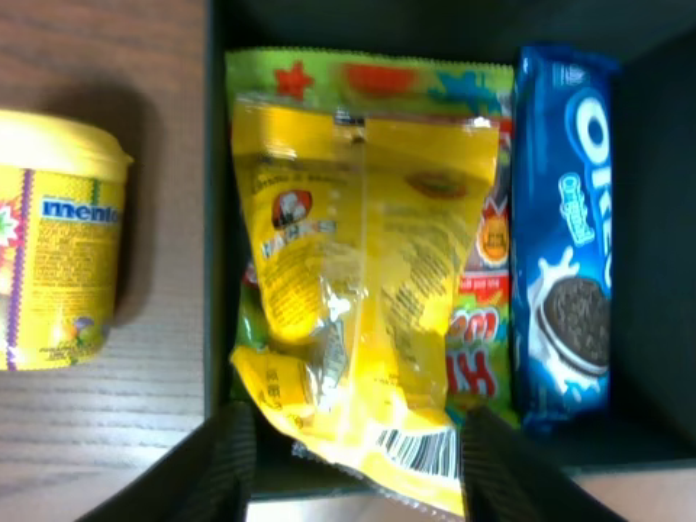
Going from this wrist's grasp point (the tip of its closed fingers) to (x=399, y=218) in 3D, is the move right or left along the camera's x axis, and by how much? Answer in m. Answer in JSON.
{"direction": "right", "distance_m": 0.019}

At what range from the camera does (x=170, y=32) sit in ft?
0.723

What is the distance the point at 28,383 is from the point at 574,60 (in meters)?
0.293

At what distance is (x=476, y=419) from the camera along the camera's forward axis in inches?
3.33

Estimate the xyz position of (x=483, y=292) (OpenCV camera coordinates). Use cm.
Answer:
(6.5, 1.5, 22.4)

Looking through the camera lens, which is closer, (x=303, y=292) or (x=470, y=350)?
(x=303, y=292)

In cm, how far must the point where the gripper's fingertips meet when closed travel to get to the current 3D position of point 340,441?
6.7

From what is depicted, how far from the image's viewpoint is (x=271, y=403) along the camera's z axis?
6.43 inches

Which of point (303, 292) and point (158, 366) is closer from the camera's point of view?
point (303, 292)

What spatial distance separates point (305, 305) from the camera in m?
0.168

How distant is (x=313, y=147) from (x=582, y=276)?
0.131 meters

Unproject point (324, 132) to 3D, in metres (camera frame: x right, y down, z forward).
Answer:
(-0.010, -0.055, 0.201)

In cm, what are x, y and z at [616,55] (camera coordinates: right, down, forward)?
(12.6, -9.6, 21.7)

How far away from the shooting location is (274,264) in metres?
0.175

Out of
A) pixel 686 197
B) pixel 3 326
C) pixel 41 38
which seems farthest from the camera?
pixel 41 38

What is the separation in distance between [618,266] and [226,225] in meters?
0.190

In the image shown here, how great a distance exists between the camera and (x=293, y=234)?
6.81 inches

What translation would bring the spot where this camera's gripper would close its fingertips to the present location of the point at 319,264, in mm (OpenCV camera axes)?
(-10, -33, 70)

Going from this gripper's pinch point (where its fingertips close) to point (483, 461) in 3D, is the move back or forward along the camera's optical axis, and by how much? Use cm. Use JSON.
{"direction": "back", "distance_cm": 1.8}

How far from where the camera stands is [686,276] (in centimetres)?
19.2

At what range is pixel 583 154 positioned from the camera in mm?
209

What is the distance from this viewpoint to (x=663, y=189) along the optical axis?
20.3 cm

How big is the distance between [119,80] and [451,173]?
0.158 metres

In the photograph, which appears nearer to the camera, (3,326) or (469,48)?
(3,326)

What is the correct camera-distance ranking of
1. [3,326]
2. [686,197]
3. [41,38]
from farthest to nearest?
[41,38] → [686,197] → [3,326]

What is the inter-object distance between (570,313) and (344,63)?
15.0 centimetres

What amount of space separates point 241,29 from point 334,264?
0.104 meters
